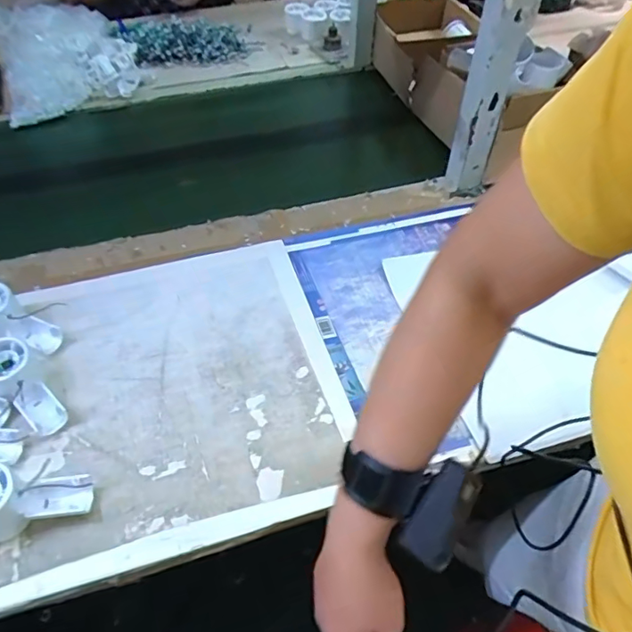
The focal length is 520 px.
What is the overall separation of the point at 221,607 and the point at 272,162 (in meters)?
0.88

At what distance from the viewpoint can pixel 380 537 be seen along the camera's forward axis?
1.252ft

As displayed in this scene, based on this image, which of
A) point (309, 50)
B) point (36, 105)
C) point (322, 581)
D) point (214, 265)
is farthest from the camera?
point (309, 50)

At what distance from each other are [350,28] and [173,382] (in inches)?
35.75

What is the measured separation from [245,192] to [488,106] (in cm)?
41.1

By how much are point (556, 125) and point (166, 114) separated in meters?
0.83

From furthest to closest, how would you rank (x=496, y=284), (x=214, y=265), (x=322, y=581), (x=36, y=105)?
1. (x=36, y=105)
2. (x=214, y=265)
3. (x=322, y=581)
4. (x=496, y=284)

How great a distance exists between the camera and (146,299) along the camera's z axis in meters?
0.66

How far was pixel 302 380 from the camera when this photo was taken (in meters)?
0.59

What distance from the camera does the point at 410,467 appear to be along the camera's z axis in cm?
37.3

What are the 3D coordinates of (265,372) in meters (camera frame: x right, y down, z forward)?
(-0.059, 0.065, 0.600)

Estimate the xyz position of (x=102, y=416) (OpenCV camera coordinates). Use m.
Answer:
(-0.234, 0.110, 0.559)

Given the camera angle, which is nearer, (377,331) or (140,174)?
(377,331)

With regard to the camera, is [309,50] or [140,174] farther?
[309,50]

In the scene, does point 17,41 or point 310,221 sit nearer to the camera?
point 310,221

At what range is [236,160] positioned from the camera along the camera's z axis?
890 millimetres

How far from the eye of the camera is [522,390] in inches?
20.15

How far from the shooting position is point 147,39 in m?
1.07

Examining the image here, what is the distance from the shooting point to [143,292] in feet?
2.19

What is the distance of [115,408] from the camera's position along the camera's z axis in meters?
0.57

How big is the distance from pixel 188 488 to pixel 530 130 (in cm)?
43.3

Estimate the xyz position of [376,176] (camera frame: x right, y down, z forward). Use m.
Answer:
(0.114, -0.264, 0.977)

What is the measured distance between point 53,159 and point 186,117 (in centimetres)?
24.5
